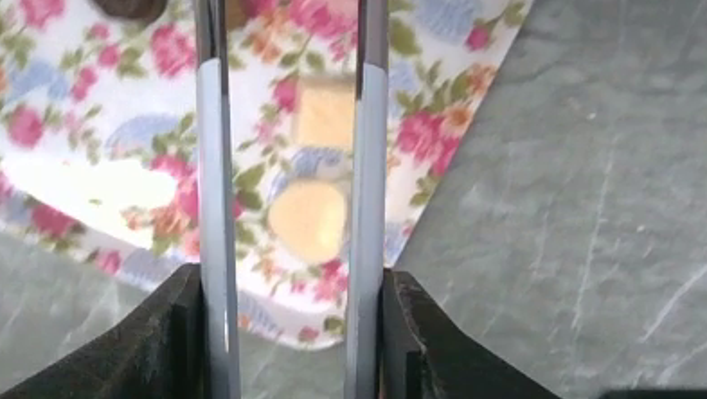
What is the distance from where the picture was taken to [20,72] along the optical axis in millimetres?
298

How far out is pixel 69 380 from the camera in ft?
0.300

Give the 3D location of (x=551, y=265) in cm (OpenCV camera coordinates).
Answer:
(8.6, 2.9, 34.5)

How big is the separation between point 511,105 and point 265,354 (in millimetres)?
152

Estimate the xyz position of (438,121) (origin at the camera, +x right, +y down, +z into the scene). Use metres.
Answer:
(0.034, -0.031, 0.315)

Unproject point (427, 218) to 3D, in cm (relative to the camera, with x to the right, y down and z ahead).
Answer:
(3.1, 0.8, 33.4)

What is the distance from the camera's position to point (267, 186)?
319mm

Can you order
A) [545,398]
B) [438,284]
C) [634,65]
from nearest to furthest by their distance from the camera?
[545,398] → [634,65] → [438,284]

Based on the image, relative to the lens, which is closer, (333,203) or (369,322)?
(369,322)

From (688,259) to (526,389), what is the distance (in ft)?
0.955

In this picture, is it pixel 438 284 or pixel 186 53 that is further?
pixel 438 284

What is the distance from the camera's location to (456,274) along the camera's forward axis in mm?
343

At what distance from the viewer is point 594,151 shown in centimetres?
33.1

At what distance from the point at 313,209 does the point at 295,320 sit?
0.053 meters

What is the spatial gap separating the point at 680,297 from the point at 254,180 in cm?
19.8

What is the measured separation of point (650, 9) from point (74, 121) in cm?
23.4

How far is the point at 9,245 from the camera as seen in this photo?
0.322 m

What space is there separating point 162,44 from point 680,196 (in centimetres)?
22.7

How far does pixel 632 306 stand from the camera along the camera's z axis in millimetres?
354

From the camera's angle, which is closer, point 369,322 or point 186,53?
point 369,322

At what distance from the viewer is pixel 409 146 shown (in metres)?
0.320

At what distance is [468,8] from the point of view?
1.003ft

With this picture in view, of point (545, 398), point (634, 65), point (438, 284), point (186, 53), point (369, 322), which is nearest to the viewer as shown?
point (545, 398)
